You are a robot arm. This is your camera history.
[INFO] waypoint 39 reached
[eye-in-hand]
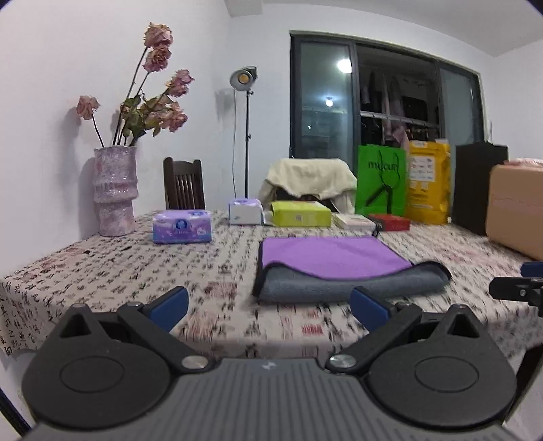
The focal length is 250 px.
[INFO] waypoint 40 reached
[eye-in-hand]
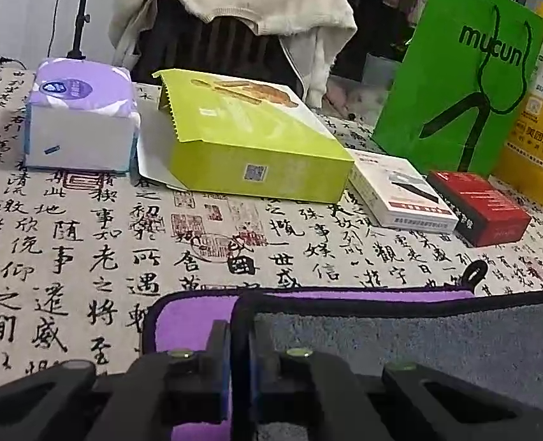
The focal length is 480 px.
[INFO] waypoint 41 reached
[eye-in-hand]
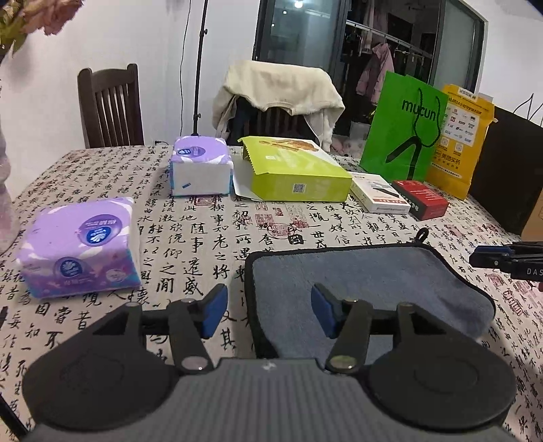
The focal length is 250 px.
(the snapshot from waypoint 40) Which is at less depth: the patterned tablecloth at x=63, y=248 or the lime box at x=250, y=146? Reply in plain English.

Checking the patterned tablecloth at x=63, y=248 against the lime box at x=250, y=146, the one with less depth is the patterned tablecloth.

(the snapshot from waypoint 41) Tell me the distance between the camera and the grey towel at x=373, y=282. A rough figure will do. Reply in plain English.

The camera depth at the grey towel at x=373, y=282 is 11 inches.

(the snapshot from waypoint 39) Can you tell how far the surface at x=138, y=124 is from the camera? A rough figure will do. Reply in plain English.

The distance between the lens and the surface at x=138, y=124 is 23 inches.

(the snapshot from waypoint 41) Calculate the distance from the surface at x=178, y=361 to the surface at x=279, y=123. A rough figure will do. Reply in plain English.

Measured point to point, the surface at x=178, y=361 and the surface at x=279, y=123 are 54 inches apart.

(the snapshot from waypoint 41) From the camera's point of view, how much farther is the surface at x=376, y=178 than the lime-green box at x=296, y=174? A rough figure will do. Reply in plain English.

The depth offset of the surface at x=376, y=178 relative to the lime-green box at x=296, y=174 is 5 inches.

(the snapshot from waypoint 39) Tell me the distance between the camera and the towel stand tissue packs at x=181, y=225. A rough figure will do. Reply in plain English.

The photo places the towel stand tissue packs at x=181, y=225 at a depth of 21 inches.

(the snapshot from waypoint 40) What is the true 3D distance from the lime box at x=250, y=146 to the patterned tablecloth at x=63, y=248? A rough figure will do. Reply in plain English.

The patterned tablecloth at x=63, y=248 lies at a distance from the lime box at x=250, y=146 of about 7 inches.

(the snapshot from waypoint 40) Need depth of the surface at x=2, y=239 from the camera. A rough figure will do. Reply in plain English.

The surface at x=2, y=239 is at a depth of 12 inches.

